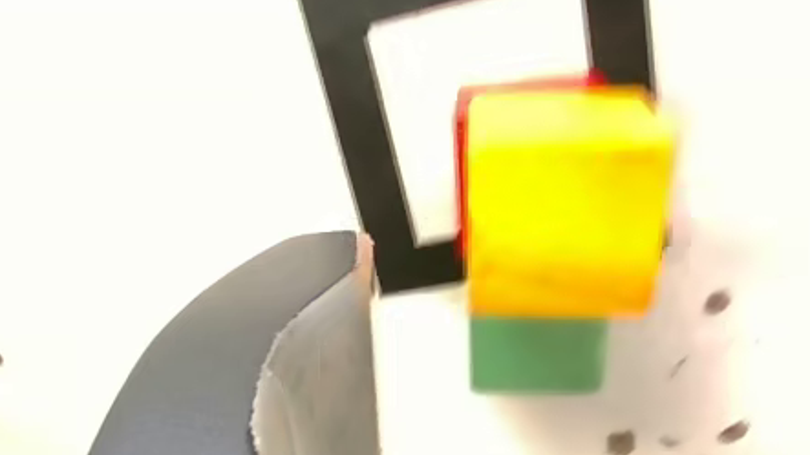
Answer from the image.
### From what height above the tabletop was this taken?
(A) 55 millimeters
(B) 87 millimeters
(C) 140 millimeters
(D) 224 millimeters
D

